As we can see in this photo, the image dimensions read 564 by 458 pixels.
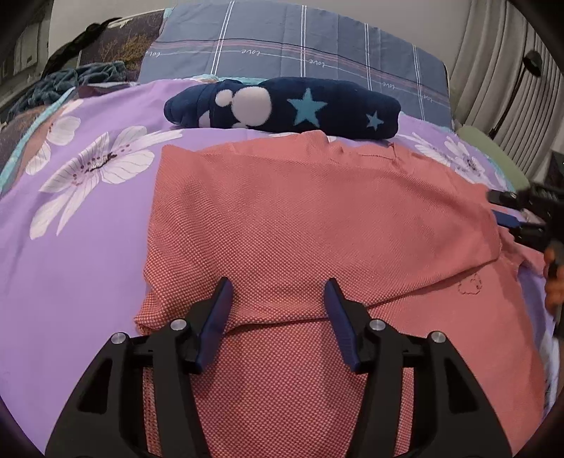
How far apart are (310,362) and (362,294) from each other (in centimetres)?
4.9

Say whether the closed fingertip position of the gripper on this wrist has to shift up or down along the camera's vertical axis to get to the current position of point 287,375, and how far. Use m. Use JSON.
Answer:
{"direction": "down", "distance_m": 0.031}

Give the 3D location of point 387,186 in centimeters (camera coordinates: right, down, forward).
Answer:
(10.1, -4.0, 18.2)

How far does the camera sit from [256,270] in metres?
0.113

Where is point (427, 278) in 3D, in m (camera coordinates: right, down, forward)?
(0.105, 0.035, 0.124)

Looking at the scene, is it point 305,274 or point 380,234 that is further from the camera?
point 380,234

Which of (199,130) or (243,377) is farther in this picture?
(199,130)

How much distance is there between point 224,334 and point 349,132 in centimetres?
28.2

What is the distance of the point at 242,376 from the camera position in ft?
0.256

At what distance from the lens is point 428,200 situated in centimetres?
18.3

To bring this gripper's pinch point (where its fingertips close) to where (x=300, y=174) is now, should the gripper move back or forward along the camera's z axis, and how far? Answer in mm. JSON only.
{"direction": "forward", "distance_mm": 42}

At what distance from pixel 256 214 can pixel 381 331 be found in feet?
0.325

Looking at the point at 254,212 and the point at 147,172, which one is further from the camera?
the point at 147,172

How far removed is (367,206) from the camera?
0.160 meters

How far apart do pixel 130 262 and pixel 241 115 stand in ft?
0.824

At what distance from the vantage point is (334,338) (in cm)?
9.7

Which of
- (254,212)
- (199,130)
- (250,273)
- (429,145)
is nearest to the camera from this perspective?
(250,273)

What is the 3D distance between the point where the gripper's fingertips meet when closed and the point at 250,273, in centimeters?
2.7

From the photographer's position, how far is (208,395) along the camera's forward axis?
6.9 cm

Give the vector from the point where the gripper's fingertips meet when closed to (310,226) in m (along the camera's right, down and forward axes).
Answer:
(0.020, -0.037, 0.009)

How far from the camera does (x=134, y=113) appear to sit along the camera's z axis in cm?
30.3

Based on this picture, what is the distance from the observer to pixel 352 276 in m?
0.119

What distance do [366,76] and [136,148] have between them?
35.41 inches

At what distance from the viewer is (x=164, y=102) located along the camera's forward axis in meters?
0.340

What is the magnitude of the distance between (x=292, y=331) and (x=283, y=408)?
39 mm

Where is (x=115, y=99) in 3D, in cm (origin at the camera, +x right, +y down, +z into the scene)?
(-35.1, -27.7, 29.9)

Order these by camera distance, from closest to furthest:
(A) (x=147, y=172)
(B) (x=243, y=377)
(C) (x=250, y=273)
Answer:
(B) (x=243, y=377) < (C) (x=250, y=273) < (A) (x=147, y=172)
